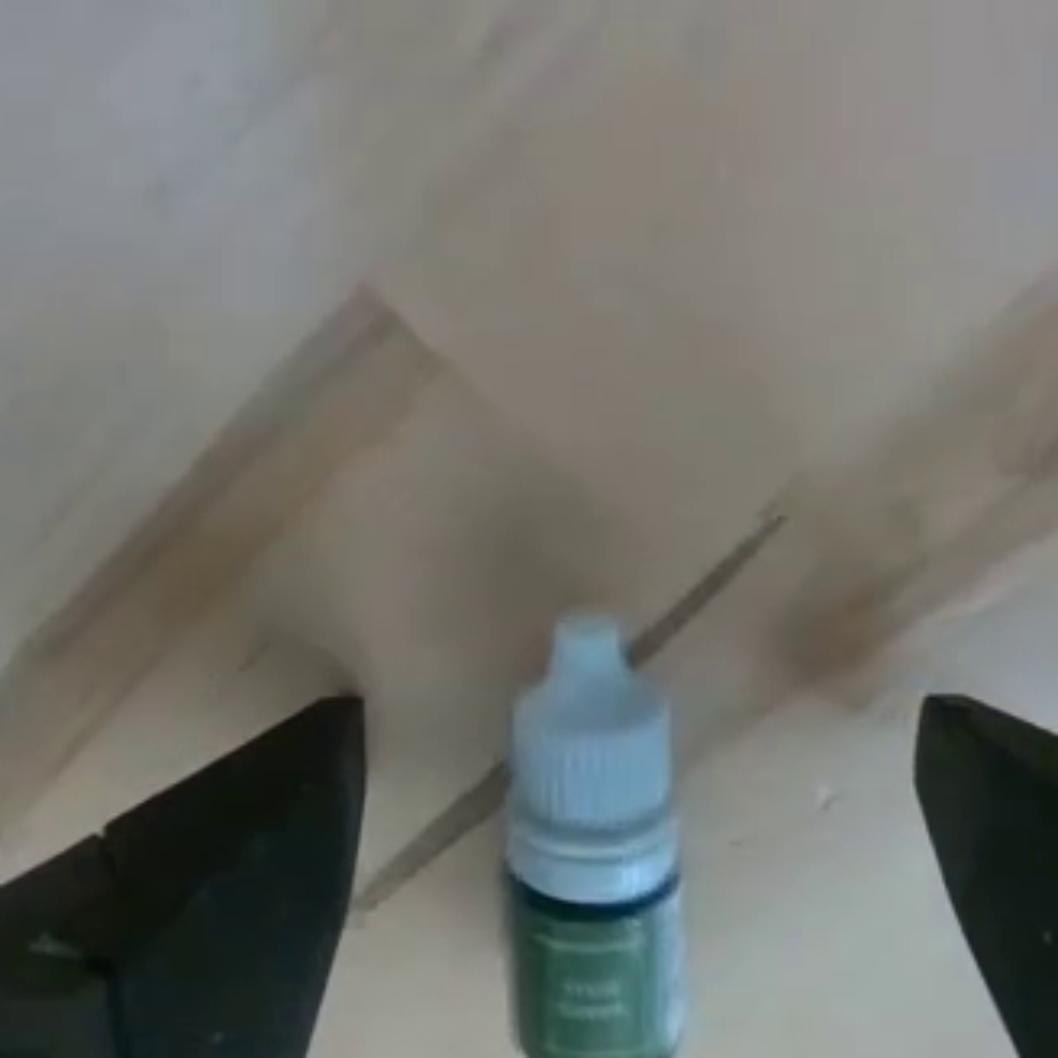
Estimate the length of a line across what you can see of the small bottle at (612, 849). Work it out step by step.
Physical size ≈ 1.7 cm
Edges: (507, 853), (675, 847)
Size in pixels = √((675 - 507)² + (853 - 847)²) = 168 px
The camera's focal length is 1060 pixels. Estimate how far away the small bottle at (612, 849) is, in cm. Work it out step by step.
Depth = focal length · physical size / size in pixels = 1060 · 1.7 / 168 = 10.7 cm
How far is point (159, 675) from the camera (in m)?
0.106
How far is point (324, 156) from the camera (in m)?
0.089
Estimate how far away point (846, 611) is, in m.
0.111
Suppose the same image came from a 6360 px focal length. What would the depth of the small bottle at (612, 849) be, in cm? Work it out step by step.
Depth = focal length · physical size / size in pixels = 6360 · 1.7 / 168 = 64.4 cm
